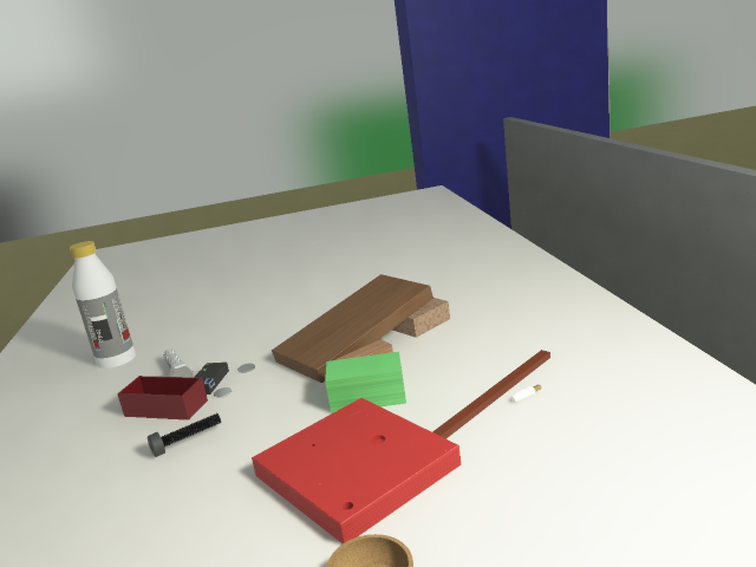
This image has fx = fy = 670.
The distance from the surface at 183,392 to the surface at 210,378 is 0.035 metres.
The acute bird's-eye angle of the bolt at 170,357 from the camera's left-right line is 61°.
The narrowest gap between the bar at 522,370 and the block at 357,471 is 0.010 metres.
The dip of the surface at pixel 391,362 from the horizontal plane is 0°.
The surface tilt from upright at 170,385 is 0°.
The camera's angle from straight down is 70°.
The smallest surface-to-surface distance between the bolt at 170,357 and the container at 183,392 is 0.025 metres.
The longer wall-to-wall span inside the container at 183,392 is 0.082 metres.
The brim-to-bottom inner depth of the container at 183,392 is 0.028 metres.
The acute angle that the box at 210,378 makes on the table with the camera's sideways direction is 80°.
